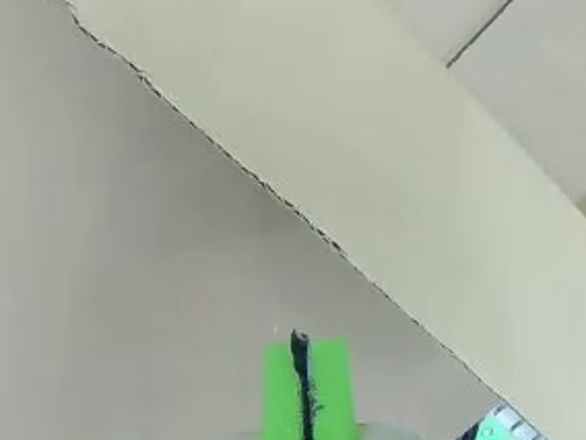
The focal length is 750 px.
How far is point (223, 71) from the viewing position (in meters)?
0.22

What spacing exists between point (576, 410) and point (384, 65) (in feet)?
0.50

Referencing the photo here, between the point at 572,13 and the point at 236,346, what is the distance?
286mm

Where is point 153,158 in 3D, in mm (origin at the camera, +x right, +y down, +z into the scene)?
(-79, -35, 418)

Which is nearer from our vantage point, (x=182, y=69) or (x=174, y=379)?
(x=182, y=69)

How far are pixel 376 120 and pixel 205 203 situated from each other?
19.0 centimetres

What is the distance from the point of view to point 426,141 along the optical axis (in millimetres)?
273

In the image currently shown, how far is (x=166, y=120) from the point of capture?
410 millimetres

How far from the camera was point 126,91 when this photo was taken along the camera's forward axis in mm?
403

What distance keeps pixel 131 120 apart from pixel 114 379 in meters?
0.17

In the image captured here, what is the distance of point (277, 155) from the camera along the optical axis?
0.22 meters

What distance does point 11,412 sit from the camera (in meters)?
0.48

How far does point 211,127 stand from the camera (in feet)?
0.67

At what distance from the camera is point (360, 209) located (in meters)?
0.23

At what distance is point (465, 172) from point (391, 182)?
0.05m

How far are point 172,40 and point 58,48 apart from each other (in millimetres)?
211

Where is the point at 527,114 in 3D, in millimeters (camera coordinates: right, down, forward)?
(137, -59, 418)

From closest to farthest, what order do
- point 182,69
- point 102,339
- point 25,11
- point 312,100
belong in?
1. point 182,69
2. point 312,100
3. point 25,11
4. point 102,339

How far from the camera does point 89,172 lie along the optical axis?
1.376ft

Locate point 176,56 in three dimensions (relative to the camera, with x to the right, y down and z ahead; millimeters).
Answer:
(-33, -46, 207)

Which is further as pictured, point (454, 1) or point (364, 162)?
point (454, 1)

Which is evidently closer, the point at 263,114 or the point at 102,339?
the point at 263,114

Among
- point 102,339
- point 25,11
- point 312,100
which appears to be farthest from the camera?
point 102,339
